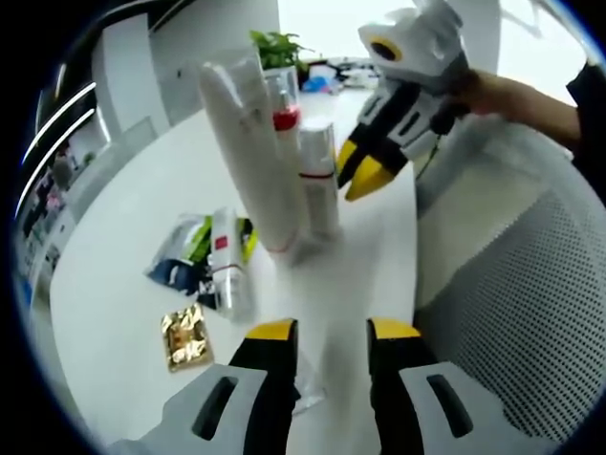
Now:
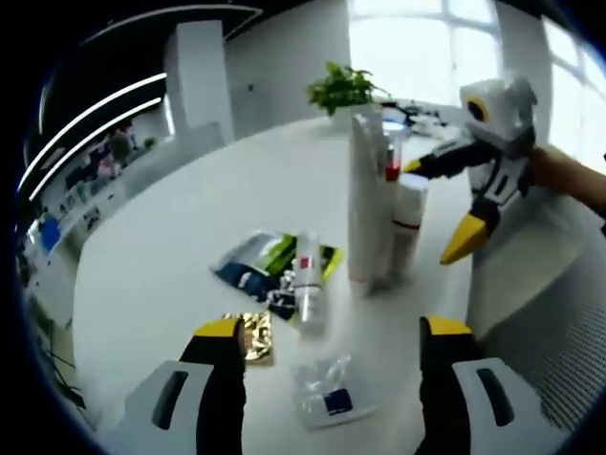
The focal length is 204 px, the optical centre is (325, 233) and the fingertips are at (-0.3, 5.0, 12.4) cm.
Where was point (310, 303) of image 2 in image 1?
[231, 286]
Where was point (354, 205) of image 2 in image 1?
[229, 163]
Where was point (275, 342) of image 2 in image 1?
[210, 336]
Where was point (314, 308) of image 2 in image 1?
[235, 291]
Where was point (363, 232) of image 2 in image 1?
[255, 194]
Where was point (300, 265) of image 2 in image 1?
[215, 246]
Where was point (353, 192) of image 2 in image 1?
[226, 151]
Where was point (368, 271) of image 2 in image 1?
[282, 237]
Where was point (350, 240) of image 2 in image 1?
[245, 205]
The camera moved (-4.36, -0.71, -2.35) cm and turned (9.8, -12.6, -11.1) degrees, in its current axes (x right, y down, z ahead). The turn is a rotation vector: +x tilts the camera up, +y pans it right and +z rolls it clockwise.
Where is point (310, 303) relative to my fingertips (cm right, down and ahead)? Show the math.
Match in image 1: (231, 286)
Lens distortion: too large to triangulate
Depth ≈ 18.8 cm
Right of the camera ≈ -1.5 cm
Down from the camera ≈ 6.8 cm
Offset = (right, down, depth) − fingertips = (-1.5, 6.8, 18.8) − (-0.3, 5.0, 12.4) = (-1.2, 1.8, 6.4) cm
Would closing now pinch that exact spot? no
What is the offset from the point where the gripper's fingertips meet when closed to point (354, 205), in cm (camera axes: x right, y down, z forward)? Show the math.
Match in image 1: (229, 163)
Lens distortion: too large to triangulate
Depth ≈ 14.0 cm
Right of the camera = (x − centre x) × depth / focal length = (354 − 325) × 14.0 / 204 = 2.0 cm
Down from the camera = (y − centre y) × depth / focal length = (205 − 233) × 14.0 / 204 = -1.9 cm
Offset = (right, down, depth) − fingertips = (2.0, -1.9, 14.0) − (-0.3, 5.0, 12.4) = (2.3, -6.9, 1.6) cm
Would closing now pinch that exact spot? no
